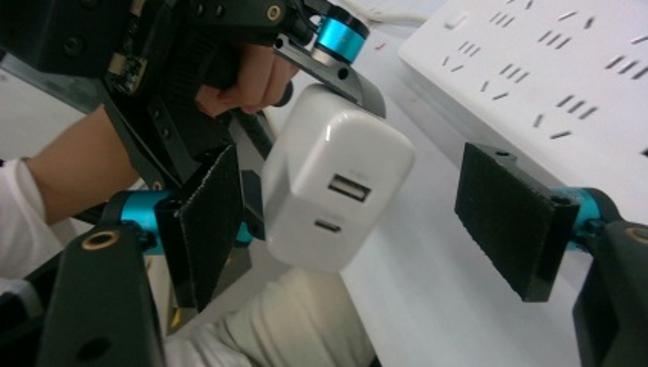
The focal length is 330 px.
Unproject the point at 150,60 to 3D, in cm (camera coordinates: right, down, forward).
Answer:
(-7.2, -5.1, 13.8)

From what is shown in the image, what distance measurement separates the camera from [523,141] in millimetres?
162

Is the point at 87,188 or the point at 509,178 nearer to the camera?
the point at 509,178

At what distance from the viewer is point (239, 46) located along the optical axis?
17.5 cm

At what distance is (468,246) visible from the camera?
0.607 feet

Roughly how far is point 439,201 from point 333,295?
0.231 meters

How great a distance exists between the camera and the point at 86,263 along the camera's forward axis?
0.196ft

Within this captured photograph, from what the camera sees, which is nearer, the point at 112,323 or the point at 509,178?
the point at 112,323

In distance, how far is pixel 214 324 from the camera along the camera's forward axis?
1.519ft

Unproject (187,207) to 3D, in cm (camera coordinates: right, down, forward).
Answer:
(-3.0, 0.5, 7.2)

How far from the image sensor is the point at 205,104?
17.9cm

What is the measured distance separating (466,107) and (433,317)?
0.120m

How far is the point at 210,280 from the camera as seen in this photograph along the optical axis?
84 mm

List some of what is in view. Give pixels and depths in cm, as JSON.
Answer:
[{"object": "charger", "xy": [336, 190], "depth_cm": 9.0}]

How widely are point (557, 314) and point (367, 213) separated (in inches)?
4.57

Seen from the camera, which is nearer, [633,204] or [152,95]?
[633,204]

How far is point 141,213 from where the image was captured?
78mm

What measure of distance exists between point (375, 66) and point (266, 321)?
1.072ft
